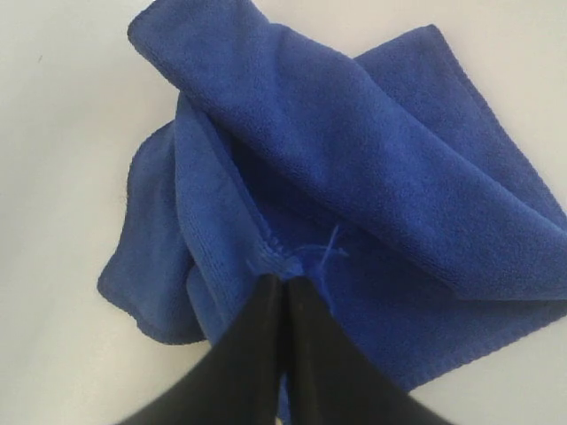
(1) Distance of the crumpled blue towel located at (354, 159) from camera < 0.3 metres? Answer yes or no.
Solution: yes
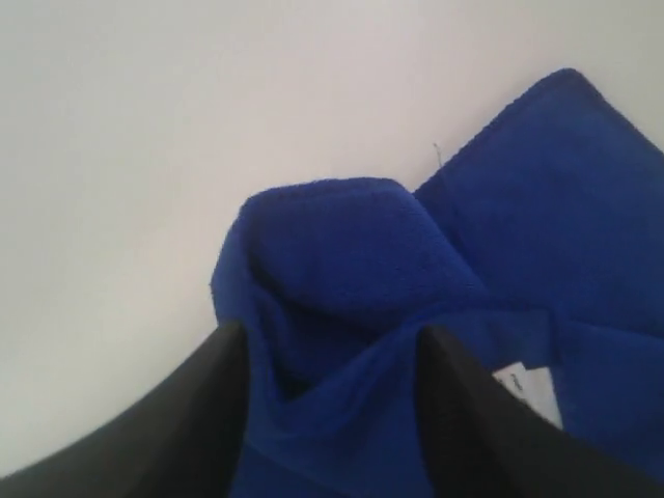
(2) Distance of the surface at (199, 93) from camera < 0.47 metres? Answer yes or no.
Solution: yes
